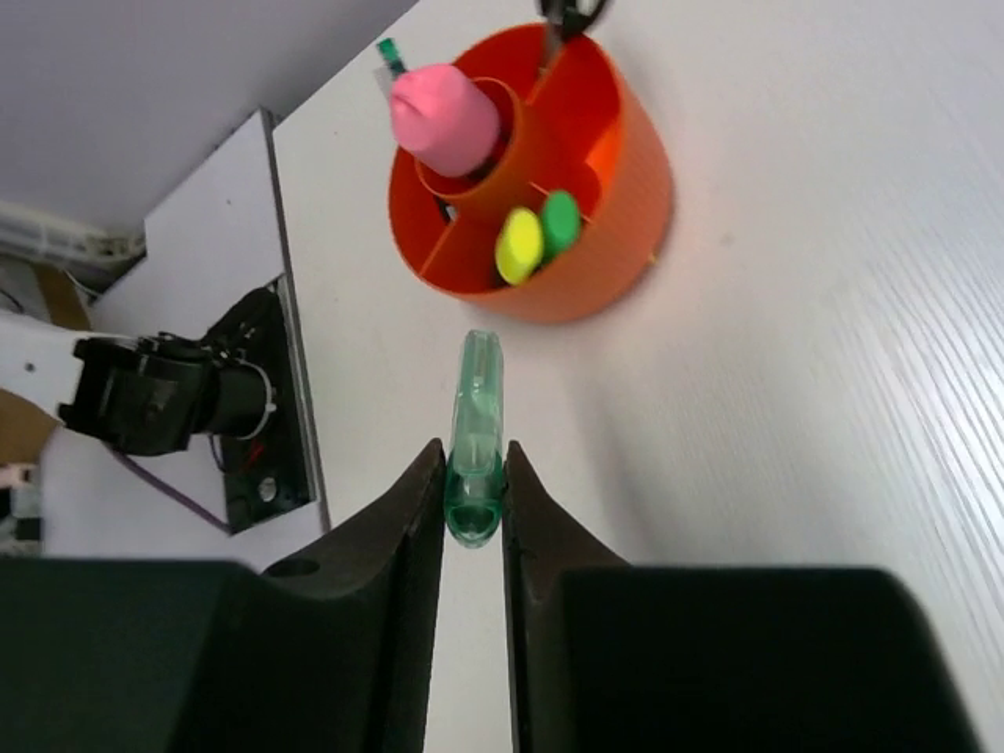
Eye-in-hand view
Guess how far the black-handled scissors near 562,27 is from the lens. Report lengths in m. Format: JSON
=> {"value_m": 0.295}
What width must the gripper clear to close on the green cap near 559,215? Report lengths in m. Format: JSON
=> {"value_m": 0.018}
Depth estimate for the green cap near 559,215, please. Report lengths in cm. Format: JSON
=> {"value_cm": 27.9}
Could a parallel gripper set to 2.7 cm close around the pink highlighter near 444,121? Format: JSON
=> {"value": false}
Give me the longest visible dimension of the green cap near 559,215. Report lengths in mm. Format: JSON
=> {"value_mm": 26}
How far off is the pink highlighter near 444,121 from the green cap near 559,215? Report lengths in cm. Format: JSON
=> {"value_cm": 6.5}
